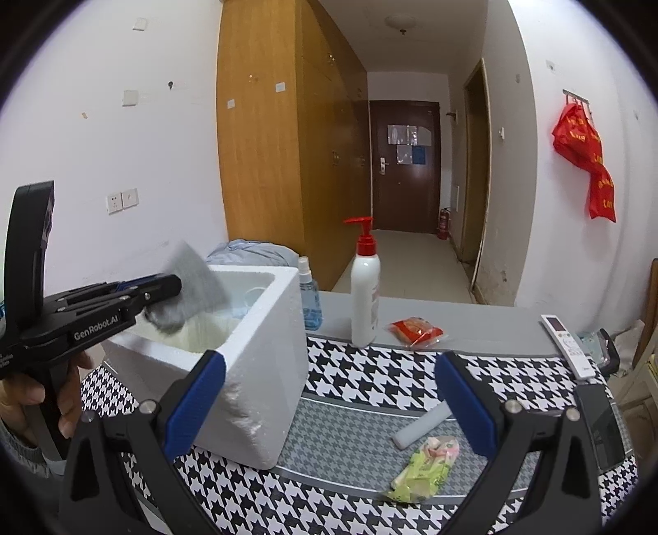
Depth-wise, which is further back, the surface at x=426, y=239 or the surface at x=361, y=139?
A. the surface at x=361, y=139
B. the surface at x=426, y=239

B.

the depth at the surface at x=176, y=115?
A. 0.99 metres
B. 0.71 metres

A.

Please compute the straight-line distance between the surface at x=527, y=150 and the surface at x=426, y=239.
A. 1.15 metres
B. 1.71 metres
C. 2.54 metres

C.

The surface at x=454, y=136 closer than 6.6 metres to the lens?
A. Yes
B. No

A.

